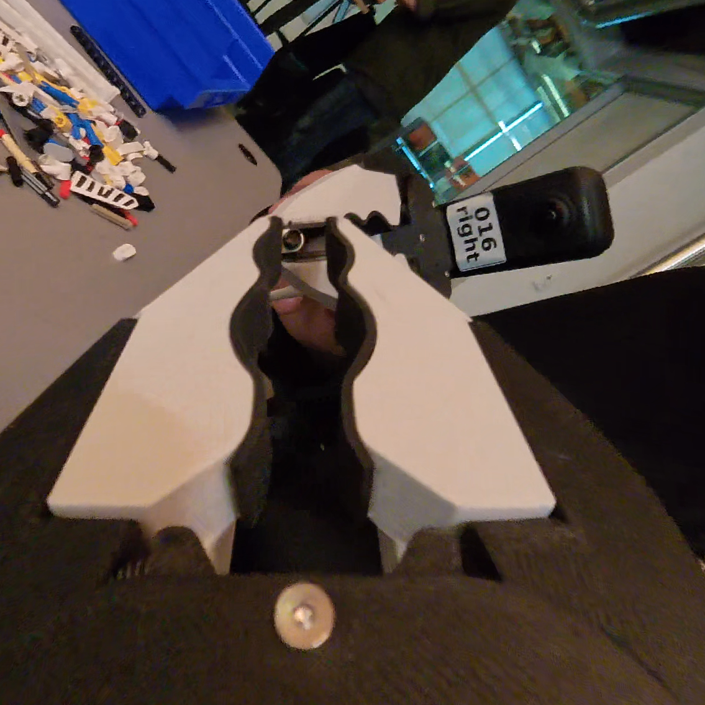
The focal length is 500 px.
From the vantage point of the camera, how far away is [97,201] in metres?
0.27

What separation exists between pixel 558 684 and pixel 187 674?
3.4cm

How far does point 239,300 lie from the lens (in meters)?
0.10

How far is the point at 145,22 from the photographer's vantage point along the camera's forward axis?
0.37 m

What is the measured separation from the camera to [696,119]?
2.83 m

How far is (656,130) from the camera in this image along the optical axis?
3.16 meters

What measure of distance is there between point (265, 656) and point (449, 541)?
0.97 inches

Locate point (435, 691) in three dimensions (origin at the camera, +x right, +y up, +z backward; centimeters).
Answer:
(0.7, -2.9, -5.2)

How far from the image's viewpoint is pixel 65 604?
5.7 centimetres

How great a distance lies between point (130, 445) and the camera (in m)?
0.07

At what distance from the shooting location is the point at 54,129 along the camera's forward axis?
0.26 metres

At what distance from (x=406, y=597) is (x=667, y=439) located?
0.24 meters

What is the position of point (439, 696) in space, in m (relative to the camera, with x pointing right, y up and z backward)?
(0.007, -0.030, -0.051)

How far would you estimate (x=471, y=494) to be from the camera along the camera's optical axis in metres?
0.07

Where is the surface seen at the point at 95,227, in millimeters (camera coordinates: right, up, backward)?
(-145, 72, -261)
